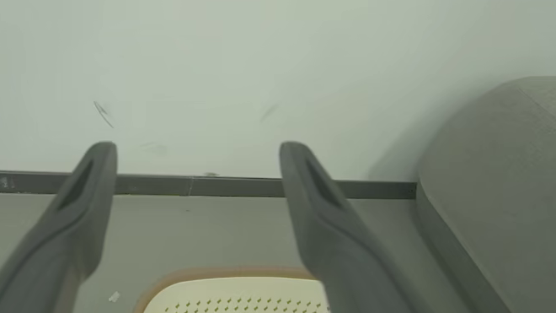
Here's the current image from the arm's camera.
> How far is the surface at (501, 285) from me, looking through this camera? (Unit: centimetres) Digits only.
61.4
> depth of the surface at (451, 304)
(Unit: centimetres) Digits only.
71.9
> The surface at (451, 304) is how far from the surface at (350, 152)? (Unit: centimetres) Digits only.
27.5
